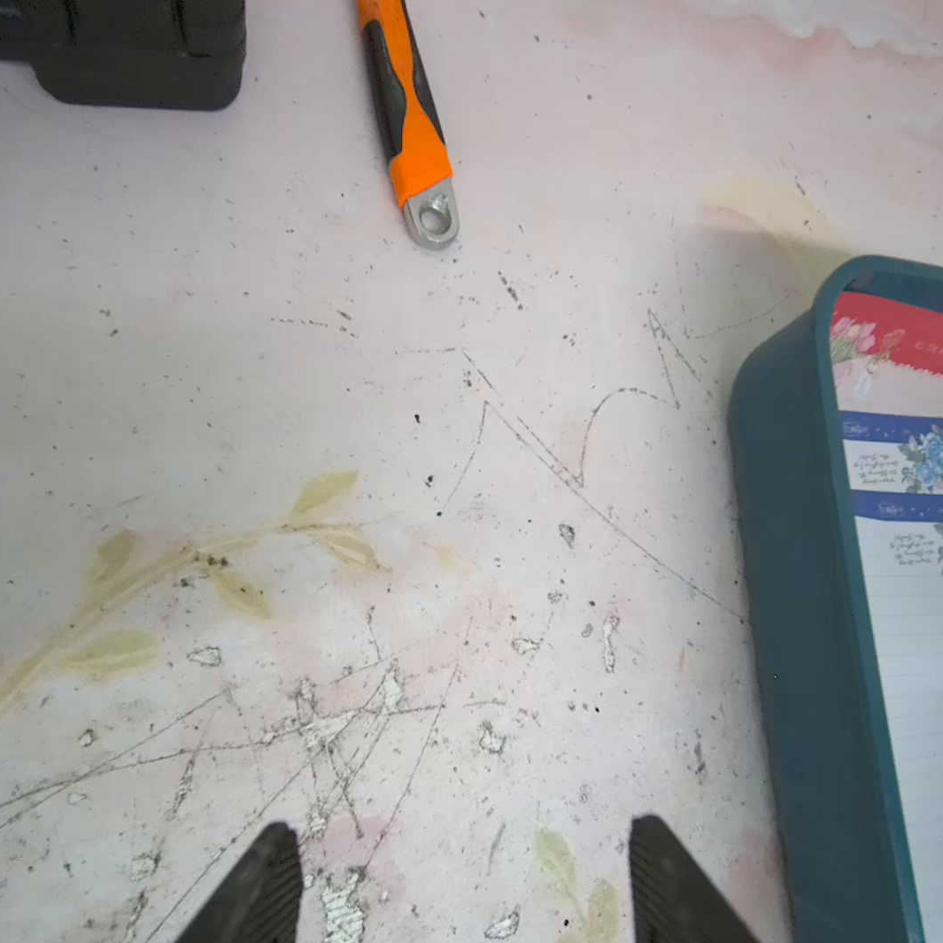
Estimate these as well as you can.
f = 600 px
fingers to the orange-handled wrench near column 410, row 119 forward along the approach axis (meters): 0.24
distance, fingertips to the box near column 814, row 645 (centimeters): 21
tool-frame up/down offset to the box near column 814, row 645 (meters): down 0.07
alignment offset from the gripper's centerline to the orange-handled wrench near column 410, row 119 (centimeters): left 2, up 12
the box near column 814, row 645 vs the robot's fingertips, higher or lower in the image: higher
